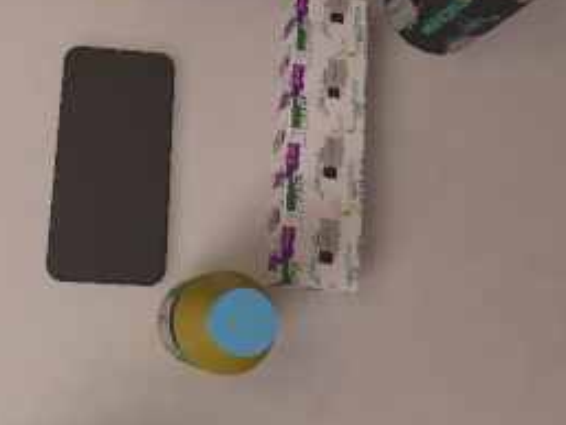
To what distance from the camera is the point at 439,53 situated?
0.531 meters

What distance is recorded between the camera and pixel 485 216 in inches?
20.83

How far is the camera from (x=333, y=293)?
49.0cm

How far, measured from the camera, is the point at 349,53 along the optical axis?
47.7cm

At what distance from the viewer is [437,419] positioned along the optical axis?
0.498 m

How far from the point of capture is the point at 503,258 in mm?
528

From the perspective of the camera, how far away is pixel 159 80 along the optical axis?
18.52 inches

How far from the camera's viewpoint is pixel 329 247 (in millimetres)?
454

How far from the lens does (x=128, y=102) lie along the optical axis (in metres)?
0.463
